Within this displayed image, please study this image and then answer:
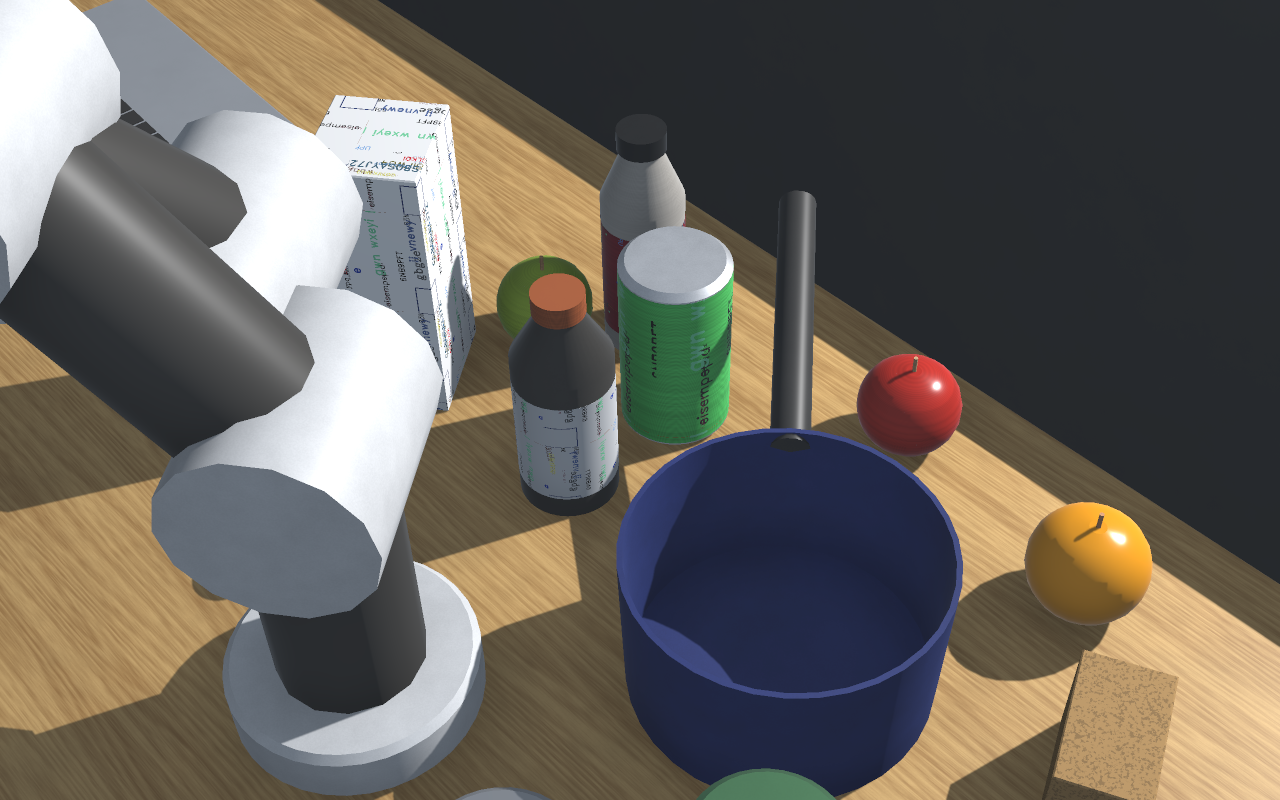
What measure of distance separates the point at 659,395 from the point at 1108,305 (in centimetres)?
40.8

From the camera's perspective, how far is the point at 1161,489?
1231 mm

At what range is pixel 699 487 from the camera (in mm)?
864

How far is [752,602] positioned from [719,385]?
137 millimetres

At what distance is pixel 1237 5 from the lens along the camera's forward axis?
3.183 feet

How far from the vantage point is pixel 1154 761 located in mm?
745

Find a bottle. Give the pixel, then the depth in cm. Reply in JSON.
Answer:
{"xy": [564, 401], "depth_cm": 87.0}

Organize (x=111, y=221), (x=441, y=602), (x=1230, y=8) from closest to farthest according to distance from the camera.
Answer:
(x=111, y=221)
(x=441, y=602)
(x=1230, y=8)

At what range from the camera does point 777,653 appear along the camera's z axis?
2.831ft

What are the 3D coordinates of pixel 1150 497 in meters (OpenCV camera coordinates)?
(0.393, 0.075, 1.244)

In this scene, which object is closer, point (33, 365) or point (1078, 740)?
point (1078, 740)

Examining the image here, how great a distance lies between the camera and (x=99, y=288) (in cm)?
62.7

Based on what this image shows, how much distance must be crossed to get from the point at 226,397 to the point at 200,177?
0.355 ft

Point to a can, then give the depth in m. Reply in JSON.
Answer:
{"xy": [675, 333], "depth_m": 0.905}

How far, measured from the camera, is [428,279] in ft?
3.02

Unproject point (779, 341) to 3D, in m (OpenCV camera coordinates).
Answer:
(0.077, -0.032, 0.890)

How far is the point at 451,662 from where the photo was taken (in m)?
0.82

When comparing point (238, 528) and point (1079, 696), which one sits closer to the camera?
point (238, 528)

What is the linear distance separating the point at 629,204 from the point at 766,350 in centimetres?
14.7
